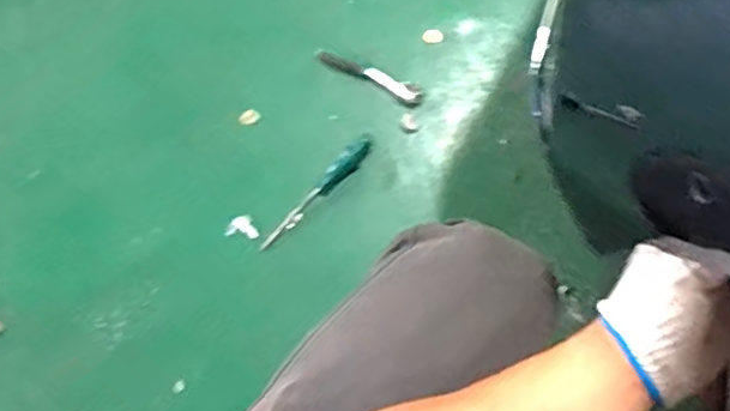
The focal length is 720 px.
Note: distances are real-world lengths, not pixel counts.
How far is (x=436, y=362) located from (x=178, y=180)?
1.668 ft

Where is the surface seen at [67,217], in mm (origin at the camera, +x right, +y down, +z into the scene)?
(-359, 11, 910)

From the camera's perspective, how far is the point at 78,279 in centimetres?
89.3

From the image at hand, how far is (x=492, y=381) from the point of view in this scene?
18.69 inches

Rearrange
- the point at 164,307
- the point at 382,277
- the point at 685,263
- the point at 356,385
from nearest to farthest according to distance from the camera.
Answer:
the point at 685,263, the point at 356,385, the point at 382,277, the point at 164,307

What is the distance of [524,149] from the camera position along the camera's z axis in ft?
2.89

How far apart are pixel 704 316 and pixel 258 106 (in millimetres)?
619

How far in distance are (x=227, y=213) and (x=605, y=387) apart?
549 mm

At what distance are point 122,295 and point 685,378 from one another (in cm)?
64.4

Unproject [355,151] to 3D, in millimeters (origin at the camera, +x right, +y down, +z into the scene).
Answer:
(-10, -68, 881)

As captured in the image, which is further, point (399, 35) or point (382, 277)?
point (399, 35)

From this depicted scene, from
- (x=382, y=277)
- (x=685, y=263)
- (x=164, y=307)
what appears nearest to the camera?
(x=685, y=263)

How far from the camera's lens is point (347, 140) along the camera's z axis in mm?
888

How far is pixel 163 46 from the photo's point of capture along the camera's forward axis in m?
0.99

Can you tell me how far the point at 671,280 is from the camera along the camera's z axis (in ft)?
1.48

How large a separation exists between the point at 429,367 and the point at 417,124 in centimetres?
44.4

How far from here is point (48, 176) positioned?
918 millimetres

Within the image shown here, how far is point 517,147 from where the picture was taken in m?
0.88

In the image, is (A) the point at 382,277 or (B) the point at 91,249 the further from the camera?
(B) the point at 91,249

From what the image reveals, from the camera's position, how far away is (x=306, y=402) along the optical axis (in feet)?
1.63

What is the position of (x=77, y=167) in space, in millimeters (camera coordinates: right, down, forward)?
(-352, -50, 916)

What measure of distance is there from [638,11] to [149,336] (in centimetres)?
64.5

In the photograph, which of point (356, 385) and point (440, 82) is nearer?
point (356, 385)
